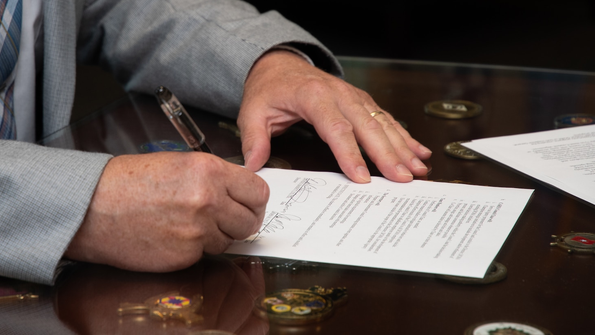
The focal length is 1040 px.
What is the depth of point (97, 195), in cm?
66.4
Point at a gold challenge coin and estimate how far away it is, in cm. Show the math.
Location: (453, 109)
Opposite edges: (424, 108), (482, 109)
Span in the image = √((482 − 424)² + (109 − 108)²) = 58 px
Actual span ≈ 5.2 cm
Depth = focal length × actual span / span in the image = 1040 × 5.2 / 58 = 93.2 cm
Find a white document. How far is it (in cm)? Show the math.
Location: (385, 221)
Opposite edges: (231, 245), (512, 226)
Span in the image = √((512 − 231)² + (245 − 226)²) = 282 px
Actual span ≈ 18.9 cm
Depth = focal length × actual span / span in the image = 1040 × 18.9 / 282 = 69.7 cm
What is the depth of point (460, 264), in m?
0.64
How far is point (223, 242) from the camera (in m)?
0.67
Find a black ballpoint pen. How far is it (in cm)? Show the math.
Location: (181, 120)
Opposite edges: (157, 88), (212, 153)
Span in the image = √((212 − 157)² + (153 − 88)²) = 85 px
Actual span ≈ 6.4 cm
Depth = focal length × actual span / span in the image = 1040 × 6.4 / 85 = 78.3 cm
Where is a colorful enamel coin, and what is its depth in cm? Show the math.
Location: (299, 304)
Opposite edges: (254, 310), (346, 299)
Span in the image = √((346 − 254)² + (310 − 299)²) = 93 px
Actual span ≈ 5.4 cm
Depth = focal length × actual span / span in the image = 1040 × 5.4 / 93 = 60.4 cm
